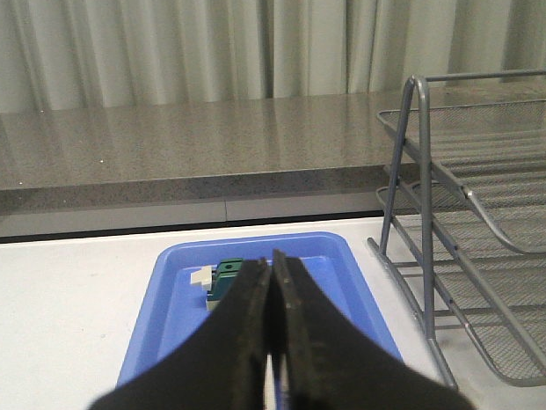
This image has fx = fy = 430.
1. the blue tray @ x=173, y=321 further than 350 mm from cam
Yes
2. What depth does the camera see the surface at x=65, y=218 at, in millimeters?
~717 mm
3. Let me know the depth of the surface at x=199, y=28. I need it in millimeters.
~1142 mm
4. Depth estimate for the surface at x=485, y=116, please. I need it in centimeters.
~61.3 cm
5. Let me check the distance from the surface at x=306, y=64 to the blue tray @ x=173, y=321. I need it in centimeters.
~90.5 cm
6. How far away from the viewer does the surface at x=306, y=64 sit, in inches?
~47.8 in
